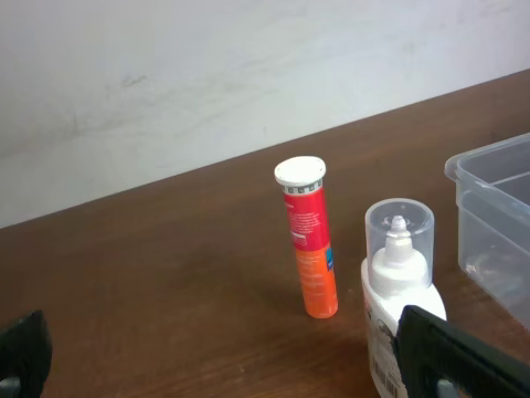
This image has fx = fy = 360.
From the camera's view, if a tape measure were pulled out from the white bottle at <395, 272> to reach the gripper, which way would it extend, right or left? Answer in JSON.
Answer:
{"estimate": "left"}
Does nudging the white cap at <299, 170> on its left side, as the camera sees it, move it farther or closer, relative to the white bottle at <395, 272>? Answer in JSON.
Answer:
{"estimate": "closer"}
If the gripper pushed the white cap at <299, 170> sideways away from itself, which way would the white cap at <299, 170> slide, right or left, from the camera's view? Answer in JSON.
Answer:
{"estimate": "right"}
